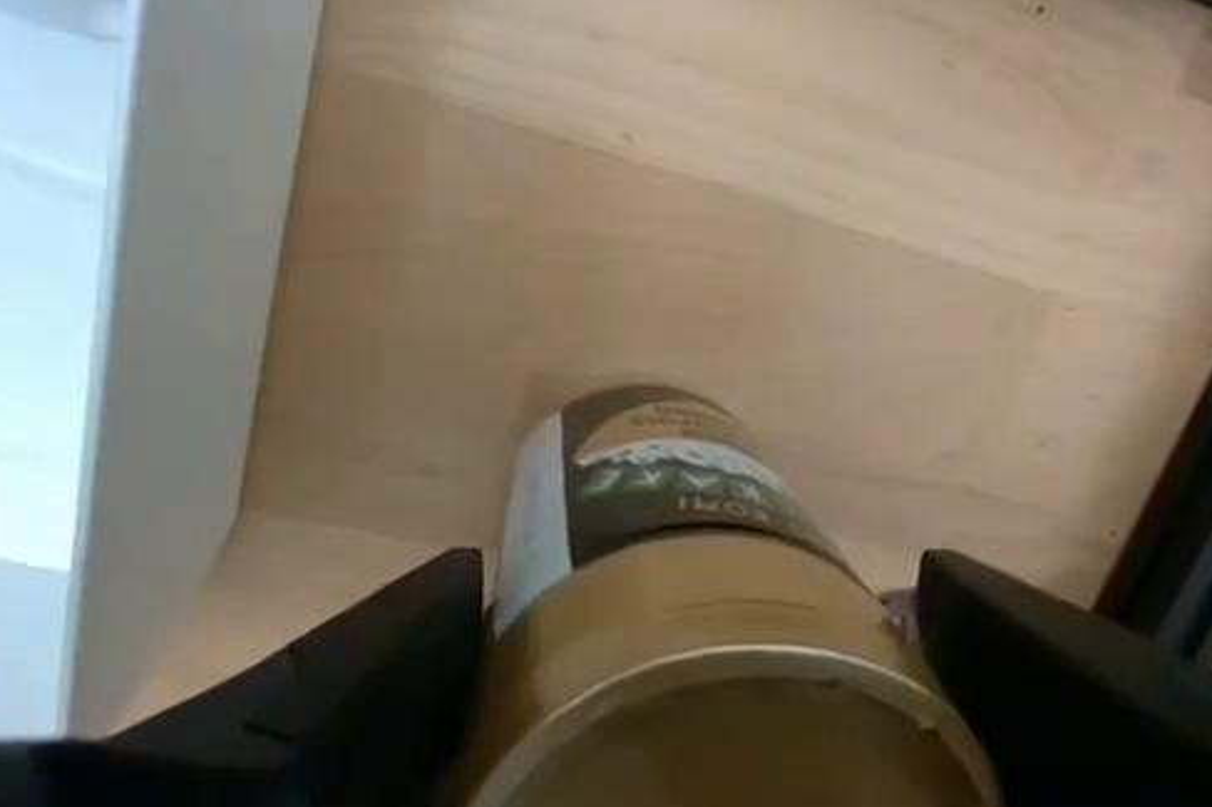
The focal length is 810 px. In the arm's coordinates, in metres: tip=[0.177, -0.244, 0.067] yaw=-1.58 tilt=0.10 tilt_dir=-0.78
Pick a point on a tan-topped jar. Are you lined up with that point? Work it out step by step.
Tan-topped jar: pixel (696, 639)
Going straight down, the gripper lands at: (708, 577)
Offset right in the image ≈ -0.007 m
Offset up in the image ≈ 0.012 m (measured parallel to the ground, though from here the point appears below the landing spot)
Image right, in the arm's axes = (cos(yaw), sin(yaw)) = (cos(-1.58), sin(-1.58)) = (-0.009, -1.000)
Image up, in the arm's axes = (-sin(yaw), cos(yaw)) = (1.000, -0.009)
Move = offset right * image right + offset up * image up = -0.007 * (-0.009, -1.000) + 0.012 * (1.000, -0.009) = (0.012, 0.007) m
Goal = tip + move = (0.177, -0.244) + (0.012, 0.007) = (0.189, -0.237) m
Length of the move = sqrt(0.012^2 + 0.007^2) = 0.014 m
Lined up (within 0.02 m)? 0.014 < 0.02, so yes
